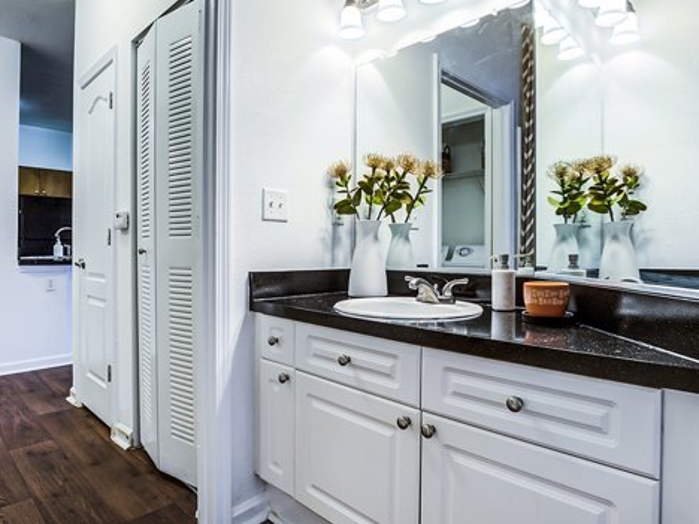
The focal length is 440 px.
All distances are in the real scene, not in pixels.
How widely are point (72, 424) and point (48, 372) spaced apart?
1288mm

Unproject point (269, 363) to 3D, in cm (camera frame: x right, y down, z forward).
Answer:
(-26, 33, 147)

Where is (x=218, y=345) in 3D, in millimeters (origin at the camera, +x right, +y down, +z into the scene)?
(-425, 272, 1465)

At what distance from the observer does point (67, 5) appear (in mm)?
2885

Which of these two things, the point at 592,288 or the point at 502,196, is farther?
the point at 502,196

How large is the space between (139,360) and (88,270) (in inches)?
32.8

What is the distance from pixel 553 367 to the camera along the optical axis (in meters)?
0.79

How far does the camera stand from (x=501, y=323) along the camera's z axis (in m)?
1.08

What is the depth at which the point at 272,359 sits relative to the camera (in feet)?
4.77

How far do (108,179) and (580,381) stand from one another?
236 cm

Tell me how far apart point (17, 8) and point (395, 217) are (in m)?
2.95

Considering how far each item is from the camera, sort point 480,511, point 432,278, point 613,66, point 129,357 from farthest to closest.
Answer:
point 129,357
point 432,278
point 613,66
point 480,511

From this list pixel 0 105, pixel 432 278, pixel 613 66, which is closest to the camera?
pixel 613 66

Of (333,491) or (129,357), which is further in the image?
(129,357)

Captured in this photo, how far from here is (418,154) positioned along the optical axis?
176cm

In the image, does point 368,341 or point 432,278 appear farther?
point 432,278

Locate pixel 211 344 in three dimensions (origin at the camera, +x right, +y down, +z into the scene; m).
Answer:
(-0.45, 0.27, 1.47)

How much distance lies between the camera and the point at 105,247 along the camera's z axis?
237 centimetres

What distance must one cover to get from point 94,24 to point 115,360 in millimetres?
1883

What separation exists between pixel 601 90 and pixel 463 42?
0.63 m

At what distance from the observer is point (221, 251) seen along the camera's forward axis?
1460 mm

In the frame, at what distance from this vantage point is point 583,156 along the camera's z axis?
4.04 ft

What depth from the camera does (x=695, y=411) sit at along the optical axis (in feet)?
2.14
